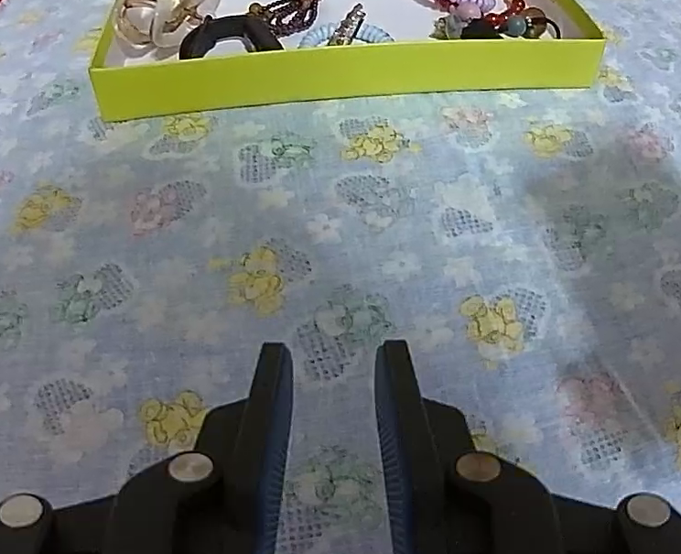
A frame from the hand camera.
The depth of the black clip seen at (228, 27) is 29.9 cm.
The depth of point (19, 473) is 16.3 cm.
The depth of the flowered cloth seen at (340, 225) is 22.8 cm.
The depth of the shallow lime-green tray seen at (349, 83) is 27.0 cm.
The depth of point (260, 417) is 9.5 cm.
The depth of point (657, 442) is 17.0 cm.
The distance between the lens and point (113, 135) is 26.4 cm.
